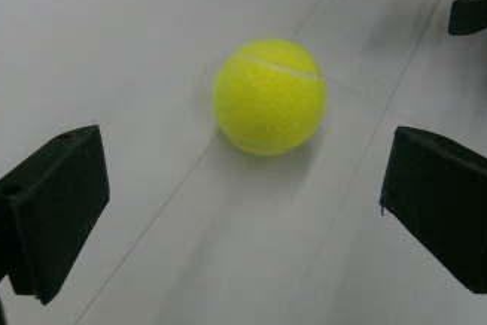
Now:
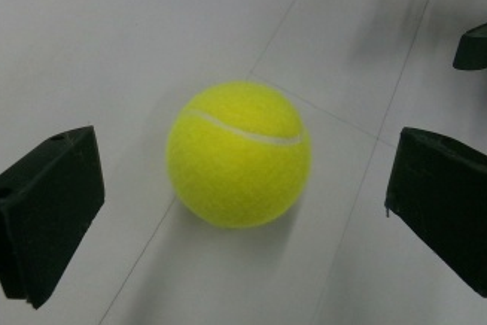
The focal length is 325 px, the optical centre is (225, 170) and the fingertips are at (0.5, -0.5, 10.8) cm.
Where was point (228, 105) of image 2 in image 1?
[264, 48]
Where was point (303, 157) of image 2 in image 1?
[319, 91]
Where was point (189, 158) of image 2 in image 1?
[233, 86]
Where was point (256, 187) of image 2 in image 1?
[282, 106]
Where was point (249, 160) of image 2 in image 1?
[277, 84]
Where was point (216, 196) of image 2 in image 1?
[252, 112]
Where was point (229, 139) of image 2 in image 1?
[263, 69]
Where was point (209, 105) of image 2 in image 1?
[249, 50]
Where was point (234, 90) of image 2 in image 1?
[268, 41]
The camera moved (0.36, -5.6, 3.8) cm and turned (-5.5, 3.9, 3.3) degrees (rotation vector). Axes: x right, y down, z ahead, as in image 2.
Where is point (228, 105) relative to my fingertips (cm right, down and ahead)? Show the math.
Same point in image 1: (264, 48)
Lens distortion: small
Corrected for the turn = (264, 48) rotated by (5.5, -3.9, -3.3) degrees = (235, 10)
Parallax in y = 10 - 105 = -95 px
Pixels from centre = 10 - 170 = -160 px
Depth = (focal length * move down - pixels from centre * move ahead) / parallax = (325 * (-5.6) - (-160) * 3.8) / (-95) = (-1820 - (-608)) / (-95) = -1212 / (-95) = 12.8 cm
Right of the camera = (x - centre x) * depth / focal length = (228 - 225) * 12.8 / 325 = 0.1 cm
Down from the camera = (y - centre y) * depth / focal length = (105 - 170) * 12.8 / 325 = -2.6 cm
Offset = (right, down, depth) - fingertips = (0.1, -2.6, 12.8) - (0.5, -0.5, 10.8) = (-0.4, -2.1, 2.0) cm
Would the fingertips close on that exact spot? no
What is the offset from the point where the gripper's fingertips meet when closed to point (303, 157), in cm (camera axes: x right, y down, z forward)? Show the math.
Same point in image 1: (319, 91)
Lens distortion: small
Corrected for the turn = (319, 91) rotated by (5.5, -3.9, -3.3) degrees = (292, 54)
Parallax in y = 54 - 157 = -103 px
Pixels from centre = 54 - 170 = -116 px
Depth = (focal length * move down - pixels from centre * move ahead) / parallax = (325 * (-5.6) - (-116) * 3.8) / (-103) = (-1820 - (-440.8)) / (-103) = -1379.2 / (-103) = 13.4 cm
Right of the camera = (x - centre x) * depth / focal length = (303 - 225) * 13.4 / 325 = 3.2 cm
Down from the camera = (y - centre y) * depth / focal length = (157 - 170) * 13.4 / 325 = -0.5 cm
Offset = (right, down, depth) - fingertips = (3.2, -0.5, 13.4) - (0.5, -0.5, 10.8) = (2.7, 0.0, 2.6) cm
Would the fingertips close on that exact spot? no
